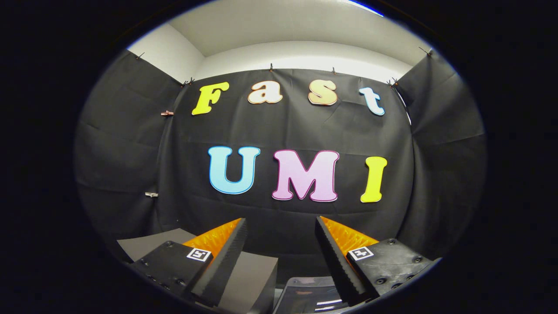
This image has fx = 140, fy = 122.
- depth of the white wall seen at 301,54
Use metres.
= 0.907
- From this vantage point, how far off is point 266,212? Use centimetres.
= 72.4
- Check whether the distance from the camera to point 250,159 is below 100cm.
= Yes
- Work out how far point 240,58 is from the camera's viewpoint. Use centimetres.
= 91.7
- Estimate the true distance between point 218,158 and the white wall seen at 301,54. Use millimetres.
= 1211
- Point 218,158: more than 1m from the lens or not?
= No
